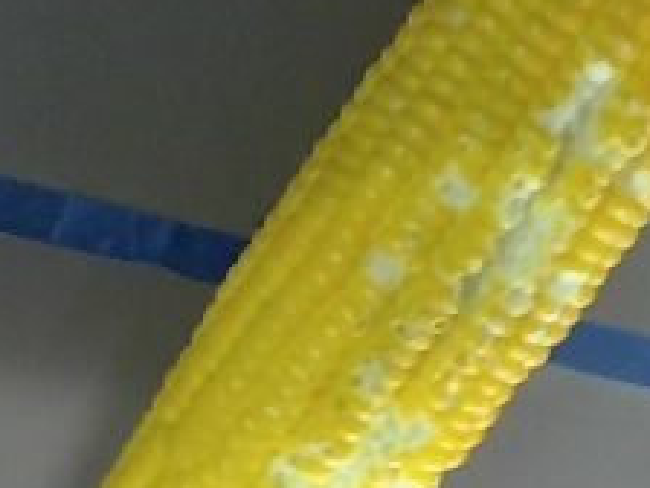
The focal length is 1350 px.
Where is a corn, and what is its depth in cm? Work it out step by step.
Pixel: (454, 318)
Endpoints: (266, 221), (505, 401)
Size in the image = sqrt((505 - 266)^2 + (401 - 221)^2) = 299 px
Actual size: about 4.8 cm
Distance from the camera = focal length * actual size / size in the image = 1350 * 4.8 / 299 = 21.7 cm
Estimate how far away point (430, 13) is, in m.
0.214
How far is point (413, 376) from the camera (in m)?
0.205
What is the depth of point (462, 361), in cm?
20.5
